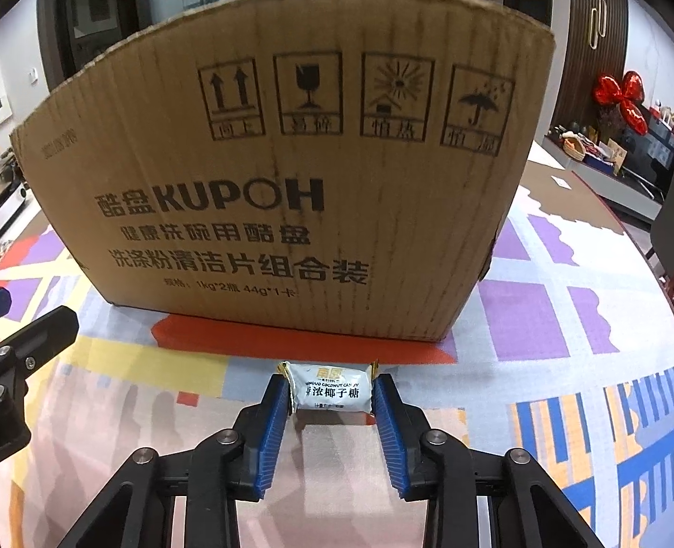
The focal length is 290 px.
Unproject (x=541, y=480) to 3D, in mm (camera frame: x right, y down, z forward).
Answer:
(55, 52, 47)

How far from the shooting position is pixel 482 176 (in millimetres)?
74

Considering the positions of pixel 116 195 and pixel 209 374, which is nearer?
pixel 116 195

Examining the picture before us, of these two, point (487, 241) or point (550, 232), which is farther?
point (550, 232)

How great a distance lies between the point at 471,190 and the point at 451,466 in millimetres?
77

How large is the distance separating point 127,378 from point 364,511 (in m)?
0.15

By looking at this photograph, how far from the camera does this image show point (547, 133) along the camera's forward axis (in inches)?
65.64

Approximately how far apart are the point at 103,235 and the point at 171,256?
1.73 inches

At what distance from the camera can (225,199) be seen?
9.3 cm

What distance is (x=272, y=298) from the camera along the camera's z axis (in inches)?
5.30

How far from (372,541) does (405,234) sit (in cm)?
12.7

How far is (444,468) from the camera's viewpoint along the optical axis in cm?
5.8

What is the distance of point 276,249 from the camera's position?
10.9 centimetres

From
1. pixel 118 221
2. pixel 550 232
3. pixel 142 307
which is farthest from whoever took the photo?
pixel 550 232

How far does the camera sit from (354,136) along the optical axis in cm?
7.2

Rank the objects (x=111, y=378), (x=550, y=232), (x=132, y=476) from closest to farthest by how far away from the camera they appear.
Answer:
1. (x=132, y=476)
2. (x=111, y=378)
3. (x=550, y=232)

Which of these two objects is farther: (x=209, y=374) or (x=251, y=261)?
(x=209, y=374)

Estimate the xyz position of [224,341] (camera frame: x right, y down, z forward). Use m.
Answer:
(-0.064, 0.038, 0.155)

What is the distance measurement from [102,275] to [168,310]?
52mm

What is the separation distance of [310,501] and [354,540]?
2.8cm

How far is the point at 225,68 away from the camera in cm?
5.9

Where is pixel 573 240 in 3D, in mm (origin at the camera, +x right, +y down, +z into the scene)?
(240, -42, 223)

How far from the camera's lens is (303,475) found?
0.351ft
